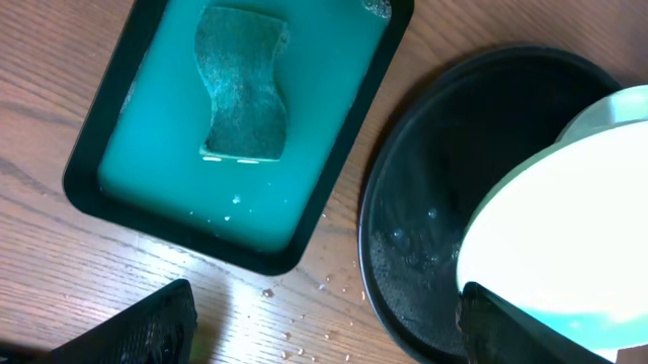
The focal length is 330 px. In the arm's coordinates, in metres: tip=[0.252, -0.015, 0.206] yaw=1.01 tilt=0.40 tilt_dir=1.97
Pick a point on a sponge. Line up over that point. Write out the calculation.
Sponge: at (241, 86)
Spot straight below the gripper: (270, 189)
Error right in the image ≈ -0.023 m
Error up in the image ≈ 0.087 m
Image right, in the arm's axes = (cos(yaw), sin(yaw)) = (cos(1.01), sin(1.01)) = (0.532, 0.847)
Image up, in the arm's axes = (-sin(yaw), cos(yaw)) = (-0.847, 0.532)
Move = error right × image right + error up × image up = -0.023 × (0.532, 0.847) + 0.087 × (-0.847, 0.532) = (-0.086, 0.027) m
New position = tip + move = (0.252, -0.015) + (-0.086, 0.027) = (0.166, 0.012) m
Length of the move = √((-0.086)² + 0.027²) = 0.090 m
Lined up to begin with (within 0.02 m)? 0.090 ≥ 0.02, so no
